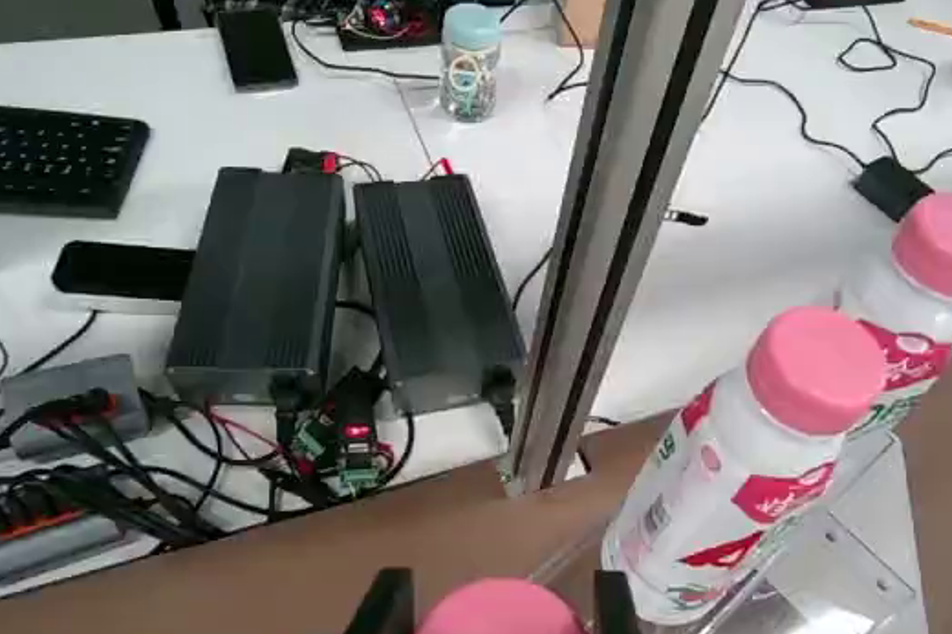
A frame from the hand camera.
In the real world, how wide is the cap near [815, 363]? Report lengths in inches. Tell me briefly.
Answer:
To fit around the cap near [815, 363], the fingers should spread 1.6 inches.
